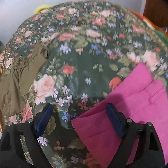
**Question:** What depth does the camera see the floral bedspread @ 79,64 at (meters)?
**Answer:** 0.14 meters.

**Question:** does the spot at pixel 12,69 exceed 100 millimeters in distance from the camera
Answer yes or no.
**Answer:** Yes.

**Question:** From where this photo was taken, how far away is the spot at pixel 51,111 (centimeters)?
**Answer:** 11 centimeters.

